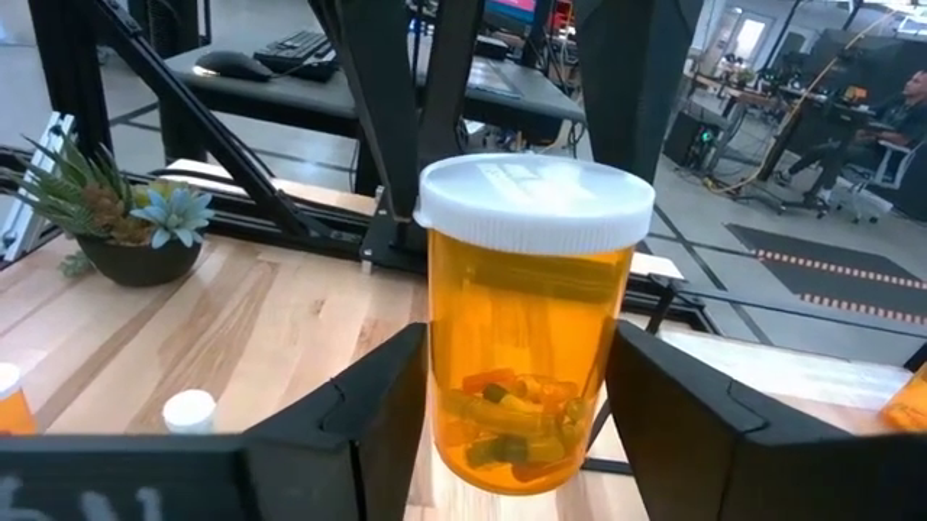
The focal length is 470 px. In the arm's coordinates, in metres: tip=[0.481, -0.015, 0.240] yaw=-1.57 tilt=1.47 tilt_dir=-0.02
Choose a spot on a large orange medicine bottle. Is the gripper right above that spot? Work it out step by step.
Large orange medicine bottle: at (529, 340)
Going straight down, the gripper lands at: (515, 342)
Gap right in the image ≈ -0.003 m
Gap up in the image ≈ -0.020 m
Image right, in the arm's axes = (cos(yaw), sin(yaw)) = (cos(-1.57), sin(-1.57)) = (0.001, -1.000)
Image up, in the arm's axes = (-sin(yaw), cos(yaw)) = (1.000, 0.001)
Move = gap right * image right + gap up * image up = -0.003 * (0.001, -1.000) + (-0.020) * (1.000, 0.001) = (-0.020, 0.003) m
New position = tip + move = (0.481, -0.015) + (-0.020, 0.003) = (0.461, -0.012) m
Length of the move = sqrt((-0.020)^2 + 0.003^2) = 0.02022 m
Lined up (within 0.02 m)? 0.02022 >= 0.02, so no
